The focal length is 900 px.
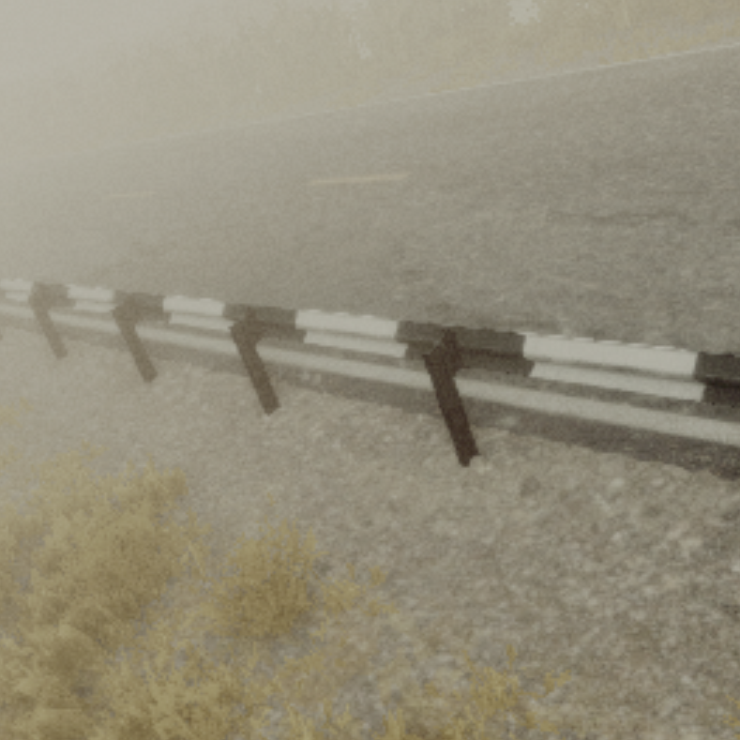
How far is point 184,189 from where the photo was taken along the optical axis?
47.9 feet

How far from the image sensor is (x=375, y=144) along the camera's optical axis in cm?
1298

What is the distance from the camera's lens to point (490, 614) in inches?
200

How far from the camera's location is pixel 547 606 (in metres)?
5.03

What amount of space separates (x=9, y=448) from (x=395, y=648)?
17.0ft

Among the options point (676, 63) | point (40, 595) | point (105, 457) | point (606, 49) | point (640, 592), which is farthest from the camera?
point (606, 49)

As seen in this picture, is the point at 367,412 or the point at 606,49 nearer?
the point at 367,412

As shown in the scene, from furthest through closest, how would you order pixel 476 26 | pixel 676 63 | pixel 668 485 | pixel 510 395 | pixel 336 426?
1. pixel 476 26
2. pixel 676 63
3. pixel 336 426
4. pixel 510 395
5. pixel 668 485

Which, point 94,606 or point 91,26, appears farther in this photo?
point 91,26

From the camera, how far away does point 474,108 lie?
13.0 m

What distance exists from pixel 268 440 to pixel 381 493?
1.41 meters

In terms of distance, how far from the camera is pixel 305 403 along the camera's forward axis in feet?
24.9

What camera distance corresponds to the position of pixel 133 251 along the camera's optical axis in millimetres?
12566

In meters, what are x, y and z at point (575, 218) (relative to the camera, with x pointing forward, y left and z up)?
(8.51, -1.75, 1.39)

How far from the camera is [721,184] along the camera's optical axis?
320 inches

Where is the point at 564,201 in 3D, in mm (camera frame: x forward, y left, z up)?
(8914, -1740, 1620)

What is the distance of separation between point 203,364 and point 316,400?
1.78 metres

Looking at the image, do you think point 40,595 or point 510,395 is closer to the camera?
point 40,595

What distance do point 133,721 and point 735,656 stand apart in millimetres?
2991

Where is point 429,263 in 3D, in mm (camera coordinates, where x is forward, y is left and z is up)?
(8763, -492, 1039)

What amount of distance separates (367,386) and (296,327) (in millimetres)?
754

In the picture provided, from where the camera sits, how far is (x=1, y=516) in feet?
24.9

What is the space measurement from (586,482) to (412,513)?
1.07m
